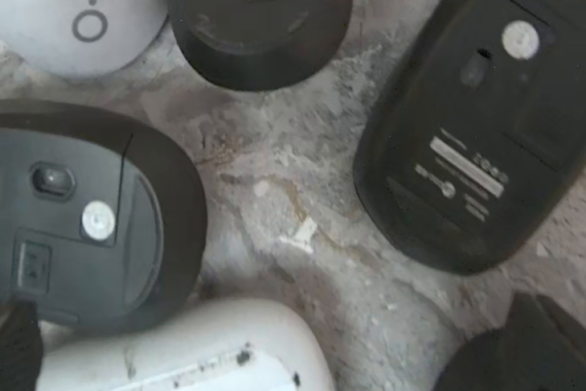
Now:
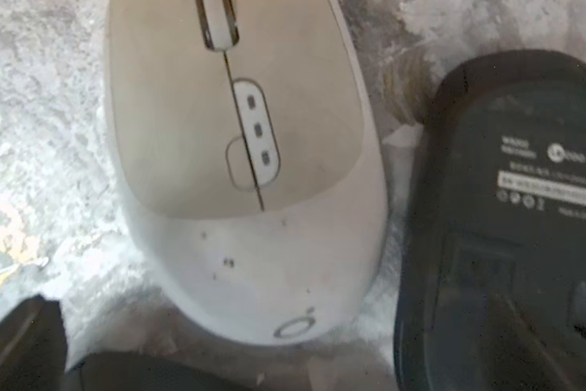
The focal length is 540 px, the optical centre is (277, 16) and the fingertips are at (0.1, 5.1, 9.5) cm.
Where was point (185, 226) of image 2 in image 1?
out of view
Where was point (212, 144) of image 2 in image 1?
out of view
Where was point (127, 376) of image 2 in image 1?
out of view
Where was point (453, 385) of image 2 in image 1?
[202, 12]
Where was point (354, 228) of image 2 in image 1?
out of view
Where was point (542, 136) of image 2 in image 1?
out of view
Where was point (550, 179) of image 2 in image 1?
out of view
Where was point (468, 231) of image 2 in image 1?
out of view
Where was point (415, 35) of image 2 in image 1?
out of view
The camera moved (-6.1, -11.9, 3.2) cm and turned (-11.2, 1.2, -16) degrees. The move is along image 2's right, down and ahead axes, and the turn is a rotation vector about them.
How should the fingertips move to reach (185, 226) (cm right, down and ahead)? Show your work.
Same point in image 1: out of view, so can't triangulate
Estimated depth ≈ 12.1 cm
Right of the camera ≈ -2.1 cm
Down from the camera ≈ 4.4 cm
From the fingertips = (right, down, depth) - fingertips = (-2.1, 4.4, 12.1) - (0.1, 5.1, 9.5) = (-2.2, -0.7, 2.6) cm
Between the fingers? no
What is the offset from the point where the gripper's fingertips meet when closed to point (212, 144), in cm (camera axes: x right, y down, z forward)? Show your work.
Same point in image 1: out of view, so can't triangulate
Estimated depth ≈ 12.1 cm
Right of the camera ≈ -1.5 cm
Down from the camera ≈ 2.7 cm
From the fingertips = (right, down, depth) - fingertips = (-1.5, 2.7, 12.1) - (0.1, 5.1, 9.5) = (-1.6, -2.4, 2.6) cm
Between the fingers? no
